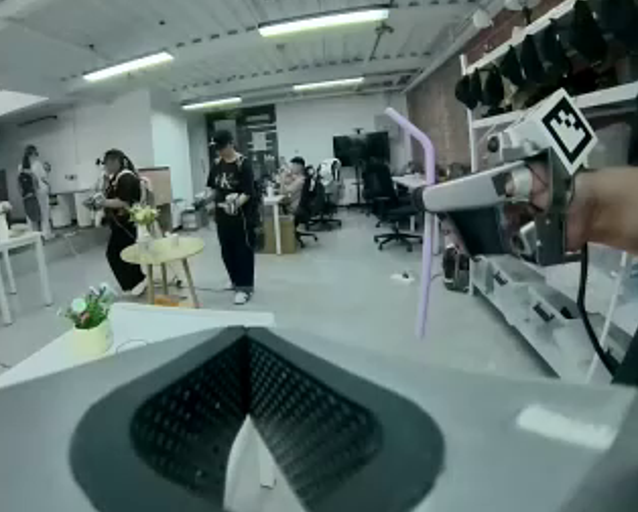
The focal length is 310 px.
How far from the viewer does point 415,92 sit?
499.0 centimetres

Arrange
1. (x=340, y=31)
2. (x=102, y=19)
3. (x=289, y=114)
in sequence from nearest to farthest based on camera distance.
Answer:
(x=102, y=19)
(x=340, y=31)
(x=289, y=114)

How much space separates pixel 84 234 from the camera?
421.8 cm

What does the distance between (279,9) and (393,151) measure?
10.610 feet

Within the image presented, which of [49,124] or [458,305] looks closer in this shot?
[458,305]

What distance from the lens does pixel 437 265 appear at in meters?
3.40

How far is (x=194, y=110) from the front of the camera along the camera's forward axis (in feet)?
15.29

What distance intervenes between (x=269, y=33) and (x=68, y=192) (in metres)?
4.65

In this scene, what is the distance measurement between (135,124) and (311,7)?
3.43m

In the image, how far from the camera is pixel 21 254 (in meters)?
3.38

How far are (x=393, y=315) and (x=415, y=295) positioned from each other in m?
0.41

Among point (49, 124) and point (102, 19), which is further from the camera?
point (49, 124)

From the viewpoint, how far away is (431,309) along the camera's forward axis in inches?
100.32

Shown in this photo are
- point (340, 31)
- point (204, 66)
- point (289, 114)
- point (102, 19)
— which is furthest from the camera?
point (289, 114)

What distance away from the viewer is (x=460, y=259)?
8.899 ft

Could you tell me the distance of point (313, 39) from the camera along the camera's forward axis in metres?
3.35

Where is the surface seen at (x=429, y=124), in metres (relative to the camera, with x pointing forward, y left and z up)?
(4.809, -1.908, 2.052)

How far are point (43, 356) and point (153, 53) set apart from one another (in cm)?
289.0

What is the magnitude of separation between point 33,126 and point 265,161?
4582mm

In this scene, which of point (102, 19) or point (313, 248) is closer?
point (102, 19)

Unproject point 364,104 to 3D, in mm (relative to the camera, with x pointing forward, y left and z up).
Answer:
(4764, -851, 2445)

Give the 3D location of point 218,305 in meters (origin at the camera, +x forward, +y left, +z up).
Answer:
(2.657, 0.860, -0.463)

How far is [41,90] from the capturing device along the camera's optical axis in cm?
280.5
